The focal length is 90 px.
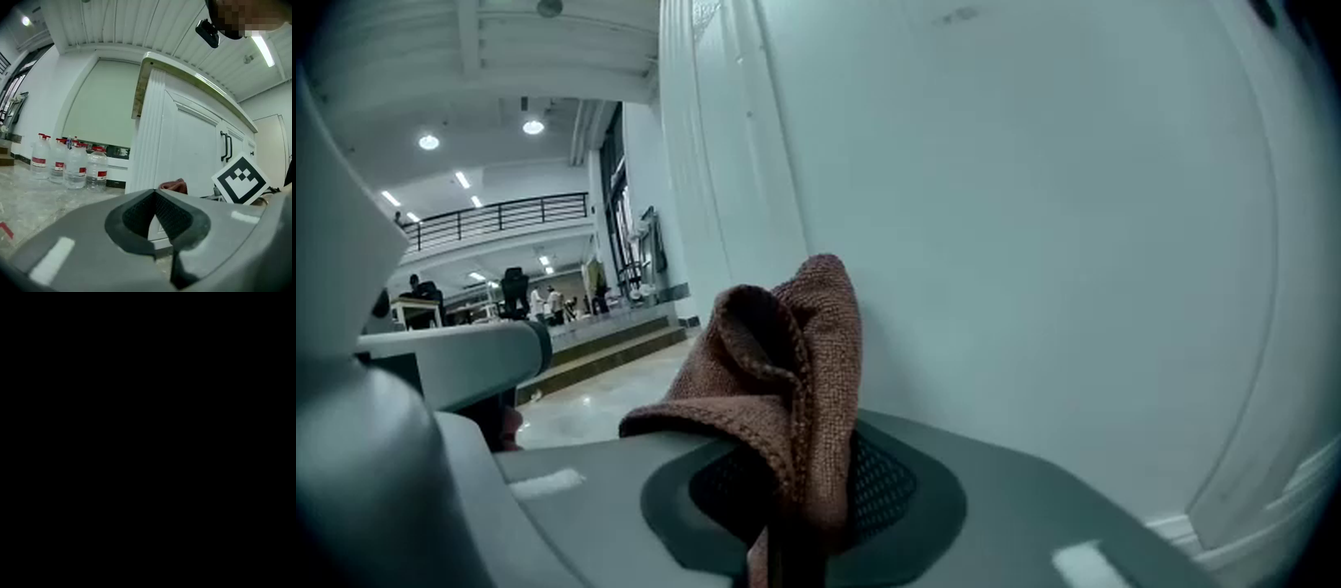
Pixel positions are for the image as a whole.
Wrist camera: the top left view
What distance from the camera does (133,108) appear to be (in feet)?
1.71

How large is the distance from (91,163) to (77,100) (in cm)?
129.2

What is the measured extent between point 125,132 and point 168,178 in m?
1.29

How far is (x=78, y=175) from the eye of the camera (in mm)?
785

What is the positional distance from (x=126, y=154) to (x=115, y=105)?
863mm

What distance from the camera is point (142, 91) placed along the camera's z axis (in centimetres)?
36.8

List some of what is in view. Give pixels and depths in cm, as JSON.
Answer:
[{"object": "cabinet", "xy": [186, 148], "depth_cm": 23.3}]

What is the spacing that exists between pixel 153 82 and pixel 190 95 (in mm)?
138

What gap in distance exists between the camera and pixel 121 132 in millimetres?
1383

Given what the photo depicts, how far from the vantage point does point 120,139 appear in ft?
4.49

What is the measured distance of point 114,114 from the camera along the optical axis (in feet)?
4.58

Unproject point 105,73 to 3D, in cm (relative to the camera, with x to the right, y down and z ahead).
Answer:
(-89.2, -153.5, 145.1)

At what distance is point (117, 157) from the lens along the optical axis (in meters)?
1.35

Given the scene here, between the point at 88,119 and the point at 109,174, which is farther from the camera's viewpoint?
the point at 88,119

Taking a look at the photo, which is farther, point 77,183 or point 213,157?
point 77,183

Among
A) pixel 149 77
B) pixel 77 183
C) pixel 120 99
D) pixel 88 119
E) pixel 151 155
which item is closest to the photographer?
pixel 151 155

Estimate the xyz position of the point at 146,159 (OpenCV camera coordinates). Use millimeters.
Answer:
(1, 30, 197)

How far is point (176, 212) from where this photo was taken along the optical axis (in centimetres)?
6.4
